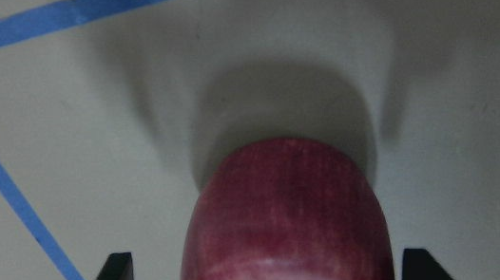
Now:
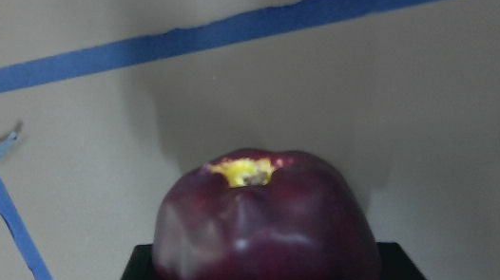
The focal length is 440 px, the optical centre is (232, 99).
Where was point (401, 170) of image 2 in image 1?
out of view
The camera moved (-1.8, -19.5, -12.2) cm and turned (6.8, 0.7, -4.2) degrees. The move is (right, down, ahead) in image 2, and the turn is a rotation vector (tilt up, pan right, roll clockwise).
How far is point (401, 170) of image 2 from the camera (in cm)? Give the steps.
Same point in image 1: out of view, so can't triangulate
Estimated depth: about 17.8 cm
